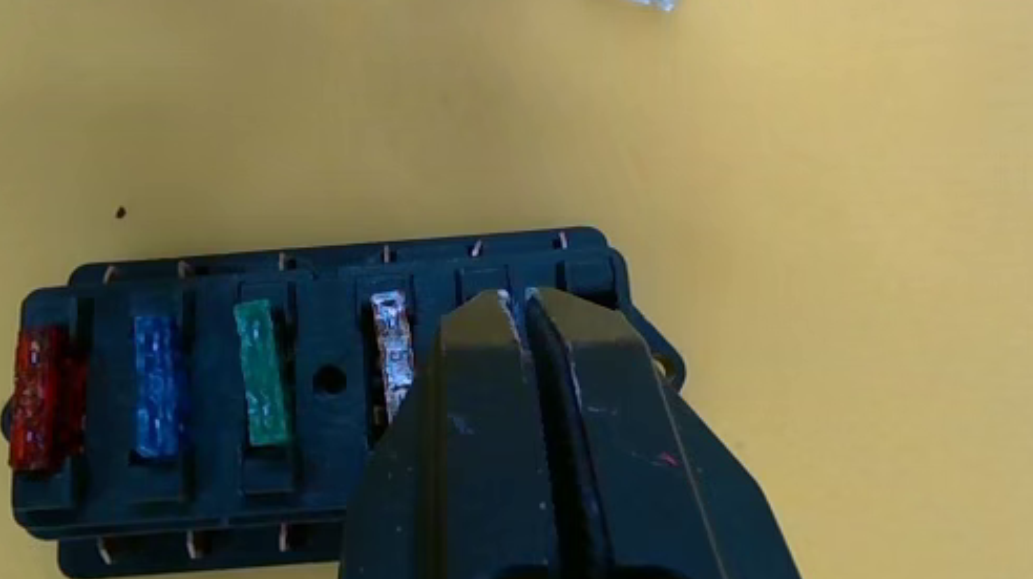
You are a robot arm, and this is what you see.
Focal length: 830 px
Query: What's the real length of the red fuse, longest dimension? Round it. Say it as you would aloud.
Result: two centimetres
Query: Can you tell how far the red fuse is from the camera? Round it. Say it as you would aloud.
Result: eleven centimetres
